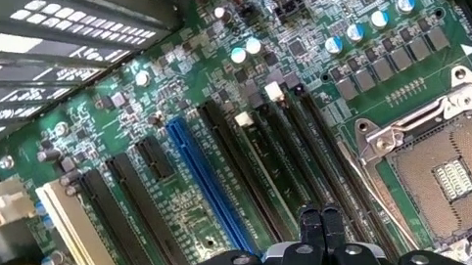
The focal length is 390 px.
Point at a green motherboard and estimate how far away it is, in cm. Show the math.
Pixel: (191, 71)
Opposite edges: (0, 174), (463, 13)
Span in pixels = √((463 − 0)² + (174 − 13)²) = 490 px
Real span ≈ 28.0 cm
Depth = focal length × real span / span in pixels = 390 × 28.0 / 490 = 22.3 cm
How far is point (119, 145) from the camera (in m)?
0.221
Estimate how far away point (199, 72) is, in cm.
21.4
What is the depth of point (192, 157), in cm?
20.7
